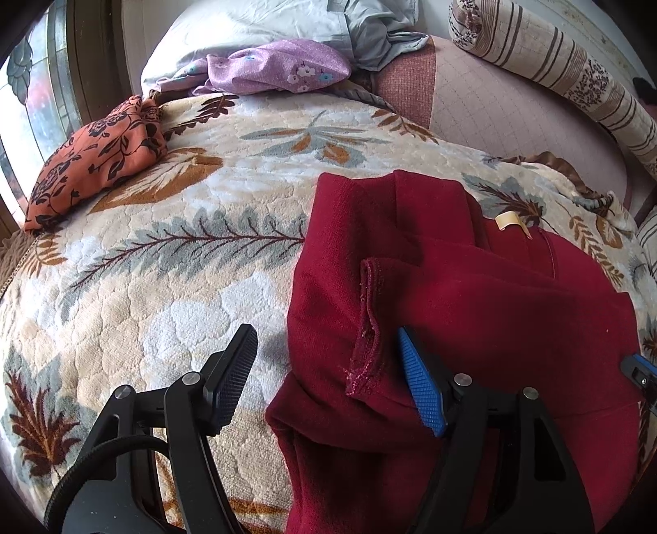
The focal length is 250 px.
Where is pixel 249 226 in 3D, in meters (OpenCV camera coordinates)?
(-0.057, -0.032, 0.183)

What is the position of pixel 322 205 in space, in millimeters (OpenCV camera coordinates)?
(-1, -34, 132)

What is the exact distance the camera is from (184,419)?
54mm

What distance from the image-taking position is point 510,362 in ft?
0.358

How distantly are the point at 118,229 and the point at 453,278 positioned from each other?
272 millimetres

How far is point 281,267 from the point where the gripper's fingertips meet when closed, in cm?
5.5

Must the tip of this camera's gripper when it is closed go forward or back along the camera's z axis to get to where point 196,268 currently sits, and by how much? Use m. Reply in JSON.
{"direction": "forward", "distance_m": 0.025}

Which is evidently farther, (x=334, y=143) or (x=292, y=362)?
(x=334, y=143)

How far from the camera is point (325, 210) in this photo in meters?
0.130

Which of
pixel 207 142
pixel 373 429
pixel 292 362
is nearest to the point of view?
pixel 373 429

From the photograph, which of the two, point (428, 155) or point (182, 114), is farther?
point (182, 114)

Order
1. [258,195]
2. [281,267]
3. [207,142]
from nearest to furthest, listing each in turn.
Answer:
[281,267]
[258,195]
[207,142]

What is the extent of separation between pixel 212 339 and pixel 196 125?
0.332 m

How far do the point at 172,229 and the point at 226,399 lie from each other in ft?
0.512

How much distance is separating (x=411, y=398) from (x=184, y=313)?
130 mm

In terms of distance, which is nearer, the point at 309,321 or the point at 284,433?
the point at 284,433

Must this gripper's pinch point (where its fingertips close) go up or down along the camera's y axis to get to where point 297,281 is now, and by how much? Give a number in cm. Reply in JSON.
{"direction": "up", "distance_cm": 2.8}

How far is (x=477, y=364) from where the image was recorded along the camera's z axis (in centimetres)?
10.6

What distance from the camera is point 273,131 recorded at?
0.943 feet

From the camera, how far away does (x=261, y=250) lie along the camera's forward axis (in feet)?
0.555

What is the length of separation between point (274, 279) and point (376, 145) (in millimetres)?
227

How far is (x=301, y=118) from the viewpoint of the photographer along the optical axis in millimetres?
309

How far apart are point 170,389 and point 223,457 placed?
5.6 cm

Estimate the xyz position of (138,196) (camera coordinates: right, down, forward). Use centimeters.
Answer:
(-19.3, -7.6, 20.4)

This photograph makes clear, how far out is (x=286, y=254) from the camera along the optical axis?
0.552ft

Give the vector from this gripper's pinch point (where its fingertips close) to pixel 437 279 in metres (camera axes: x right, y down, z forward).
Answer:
(0.063, -0.029, 0.001)

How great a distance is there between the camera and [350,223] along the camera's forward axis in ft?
0.407
